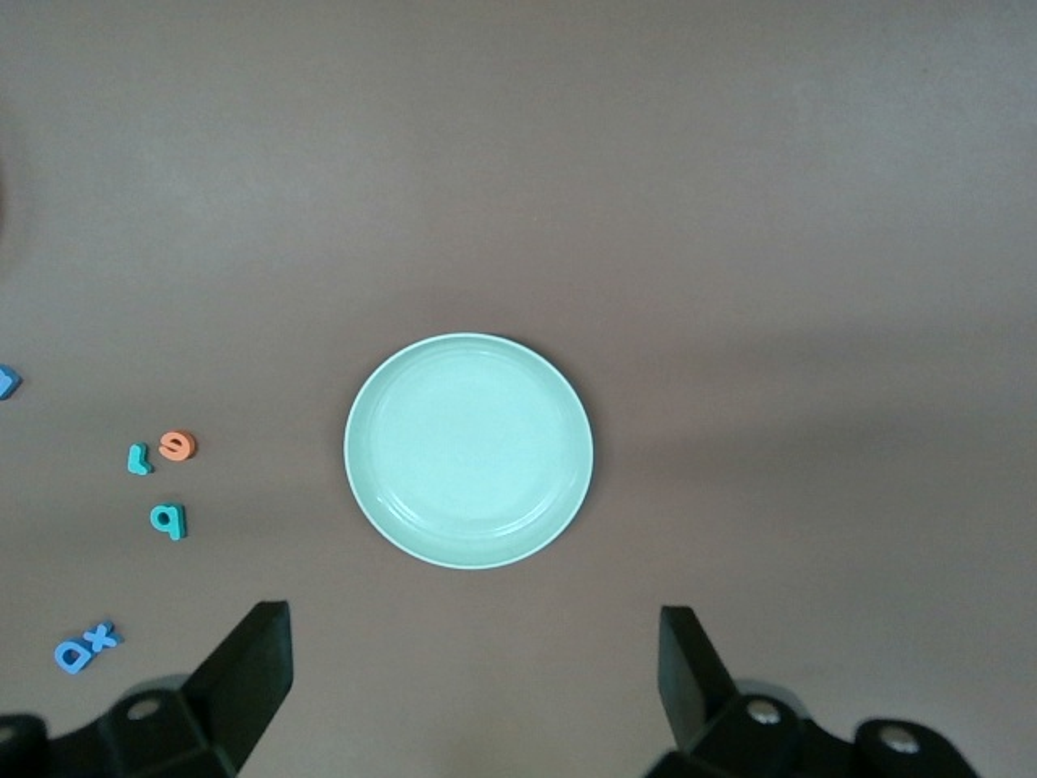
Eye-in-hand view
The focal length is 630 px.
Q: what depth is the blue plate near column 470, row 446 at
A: about 20.6 in
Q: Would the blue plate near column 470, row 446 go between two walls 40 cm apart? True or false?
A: true
